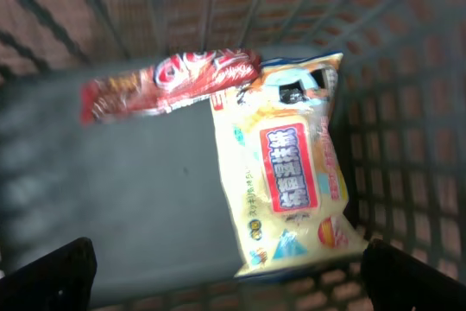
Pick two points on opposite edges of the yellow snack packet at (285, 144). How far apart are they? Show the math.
True size ≈ 20.1 cm
Edge pixels: (274, 60), (301, 265)
Size in the image = √((301 - 274)² + (265 - 60)²) = 207 px
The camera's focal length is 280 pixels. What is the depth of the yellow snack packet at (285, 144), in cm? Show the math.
Distance = focal length · true size / size in the image = 280 · 20.1 / 207 = 27.2 cm
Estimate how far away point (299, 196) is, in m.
0.26
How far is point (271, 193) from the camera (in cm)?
26.7
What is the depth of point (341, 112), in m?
0.29
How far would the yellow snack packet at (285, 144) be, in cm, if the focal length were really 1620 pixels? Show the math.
Distance = focal length · true size / size in the image = 1620 · 20.1 / 207 = 157.3 cm
